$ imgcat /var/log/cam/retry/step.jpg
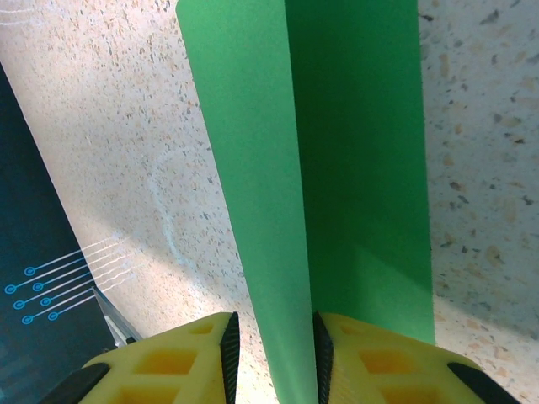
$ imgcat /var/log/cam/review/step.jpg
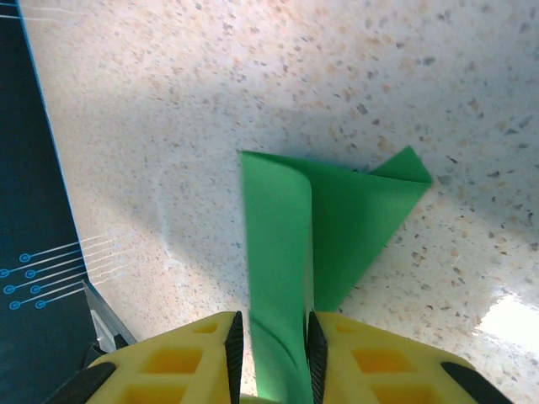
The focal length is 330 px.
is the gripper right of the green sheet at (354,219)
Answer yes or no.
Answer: no
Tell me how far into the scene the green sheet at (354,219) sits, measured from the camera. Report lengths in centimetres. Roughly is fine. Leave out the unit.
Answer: 14
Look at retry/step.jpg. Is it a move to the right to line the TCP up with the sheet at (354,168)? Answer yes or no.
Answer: yes
